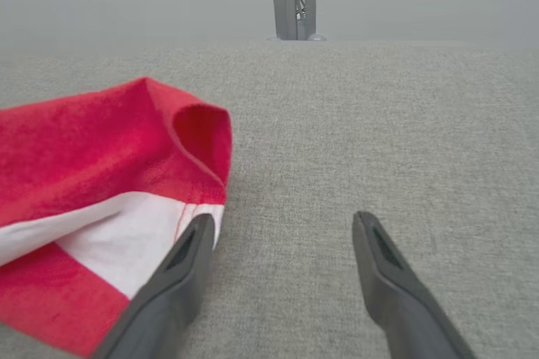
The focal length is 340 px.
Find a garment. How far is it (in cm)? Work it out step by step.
Pixel: (14, 210)
Opposite edges: (25, 106), (36, 337)
Size in the image = √((36 - 25)² + (337 - 106)²) = 231 px
Real size ≈ 7.8 cm
Distance = focal length × real size / size in the image = 340 × 7.8 / 231 = 11.5 cm
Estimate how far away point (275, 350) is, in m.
0.118
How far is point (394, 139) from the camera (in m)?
0.191
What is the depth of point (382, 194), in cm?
16.3
